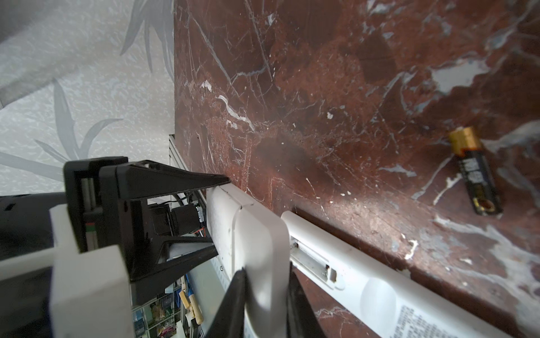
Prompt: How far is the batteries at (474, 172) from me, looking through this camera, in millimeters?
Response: Approx. 97 mm

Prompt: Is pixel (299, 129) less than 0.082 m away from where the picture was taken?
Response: No

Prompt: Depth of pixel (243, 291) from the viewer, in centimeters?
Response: Approx. 8.2 cm

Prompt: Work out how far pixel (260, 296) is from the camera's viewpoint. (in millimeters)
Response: Approx. 85 mm

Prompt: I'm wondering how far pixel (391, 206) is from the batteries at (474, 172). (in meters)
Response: Approx. 0.049 m

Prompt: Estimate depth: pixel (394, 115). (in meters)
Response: Approx. 0.128 m

